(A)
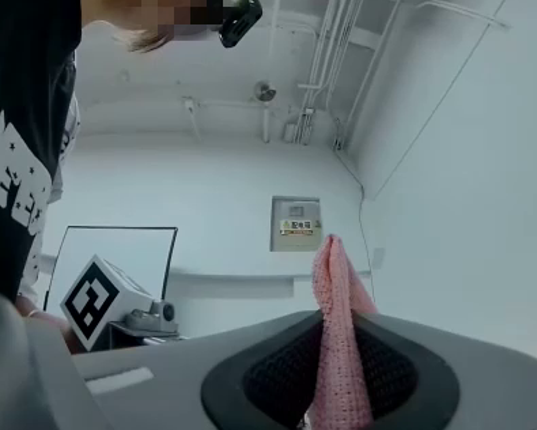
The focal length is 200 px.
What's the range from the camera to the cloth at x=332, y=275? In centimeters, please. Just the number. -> 11
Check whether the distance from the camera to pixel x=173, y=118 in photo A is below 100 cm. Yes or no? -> no
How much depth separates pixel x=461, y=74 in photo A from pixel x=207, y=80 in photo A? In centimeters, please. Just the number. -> 124
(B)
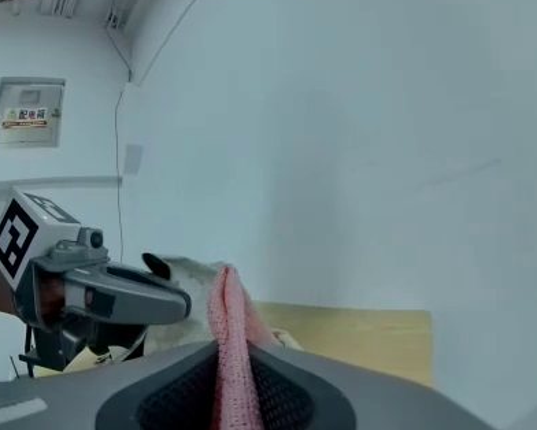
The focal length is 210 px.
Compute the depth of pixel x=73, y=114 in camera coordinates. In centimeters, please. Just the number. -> 90
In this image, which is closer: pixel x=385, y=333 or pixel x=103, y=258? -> pixel x=103, y=258
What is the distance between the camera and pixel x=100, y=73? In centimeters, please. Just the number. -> 107
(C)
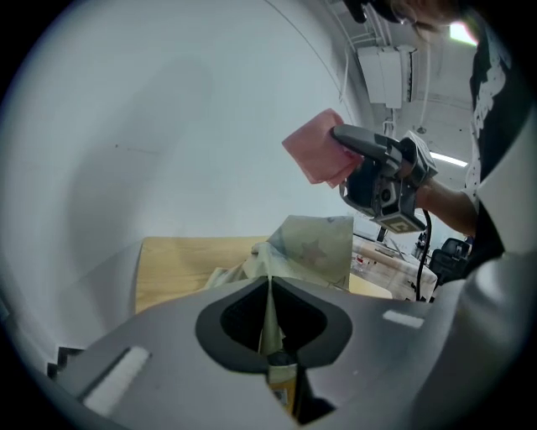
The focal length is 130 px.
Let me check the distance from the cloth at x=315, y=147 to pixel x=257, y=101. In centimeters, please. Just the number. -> 47
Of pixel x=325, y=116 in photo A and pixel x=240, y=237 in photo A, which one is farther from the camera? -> pixel x=325, y=116 in photo A
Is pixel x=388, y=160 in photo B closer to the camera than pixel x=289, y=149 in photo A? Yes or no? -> yes
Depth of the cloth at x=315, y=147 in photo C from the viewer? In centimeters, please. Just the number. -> 16
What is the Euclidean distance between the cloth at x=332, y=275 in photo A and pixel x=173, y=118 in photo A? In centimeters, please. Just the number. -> 268
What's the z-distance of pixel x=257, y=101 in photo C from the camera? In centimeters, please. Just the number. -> 42
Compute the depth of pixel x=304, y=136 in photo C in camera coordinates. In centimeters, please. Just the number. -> 16
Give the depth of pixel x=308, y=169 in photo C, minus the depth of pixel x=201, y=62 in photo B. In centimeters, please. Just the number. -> -57
